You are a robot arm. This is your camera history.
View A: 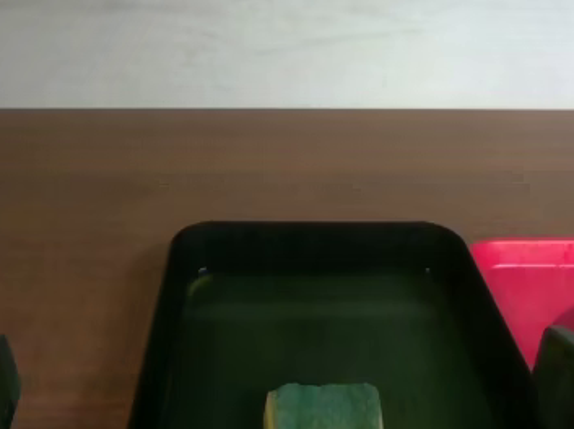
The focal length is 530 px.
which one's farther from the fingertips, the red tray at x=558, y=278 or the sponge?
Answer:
the red tray
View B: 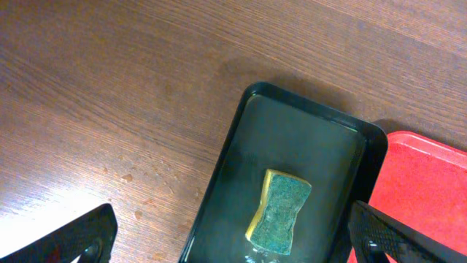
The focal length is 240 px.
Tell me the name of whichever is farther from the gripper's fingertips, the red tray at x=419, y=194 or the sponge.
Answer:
the red tray
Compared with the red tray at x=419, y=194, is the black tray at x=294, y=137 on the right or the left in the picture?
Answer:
left
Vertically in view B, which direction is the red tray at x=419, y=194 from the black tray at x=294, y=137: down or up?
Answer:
down
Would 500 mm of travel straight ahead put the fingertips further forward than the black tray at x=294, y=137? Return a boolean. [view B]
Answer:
true
